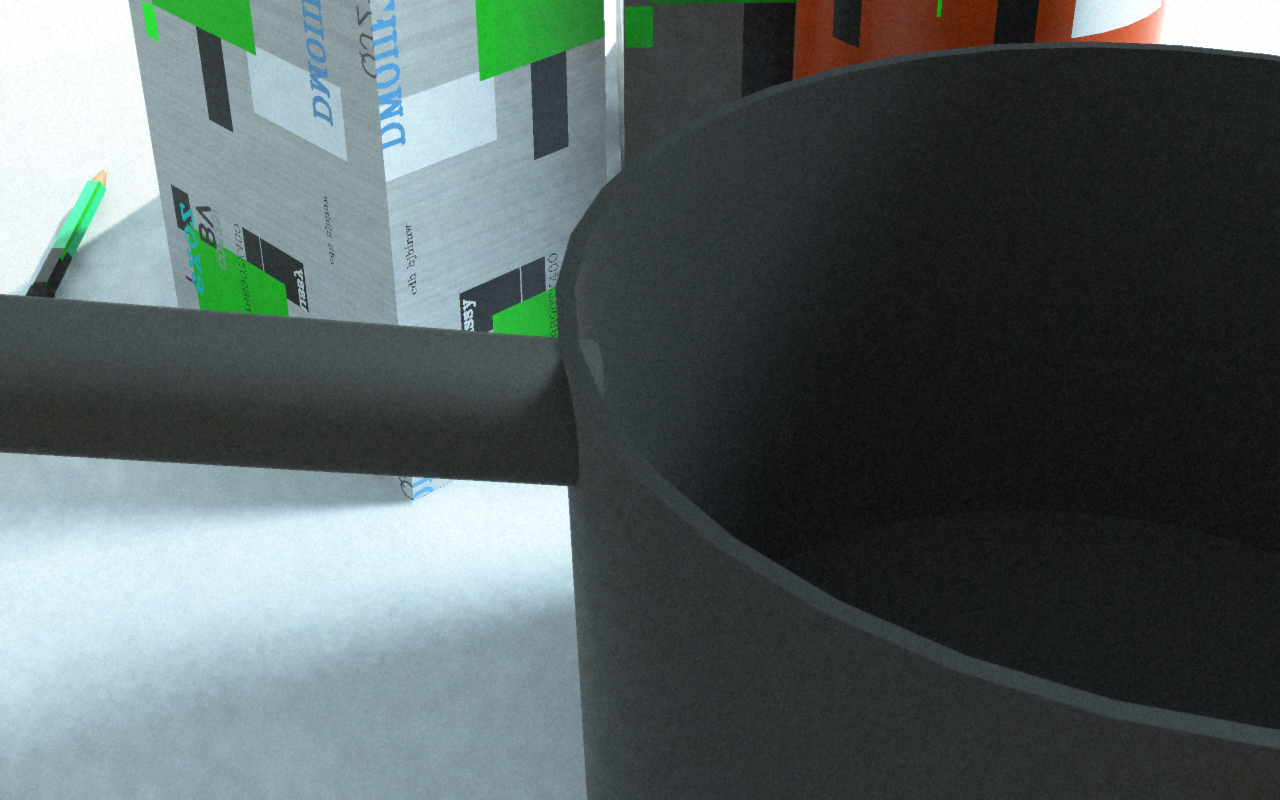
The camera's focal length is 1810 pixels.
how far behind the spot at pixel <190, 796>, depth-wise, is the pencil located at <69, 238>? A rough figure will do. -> 7 inches.
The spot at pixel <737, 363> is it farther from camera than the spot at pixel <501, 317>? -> Nope.
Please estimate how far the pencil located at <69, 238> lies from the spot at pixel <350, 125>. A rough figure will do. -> 7 inches.
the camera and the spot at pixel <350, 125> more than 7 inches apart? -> Yep.
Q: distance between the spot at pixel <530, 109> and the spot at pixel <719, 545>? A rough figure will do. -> 8 inches.
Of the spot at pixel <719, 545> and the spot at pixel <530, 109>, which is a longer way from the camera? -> The spot at pixel <530, 109>.
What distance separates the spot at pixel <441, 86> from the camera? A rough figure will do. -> 15 inches.
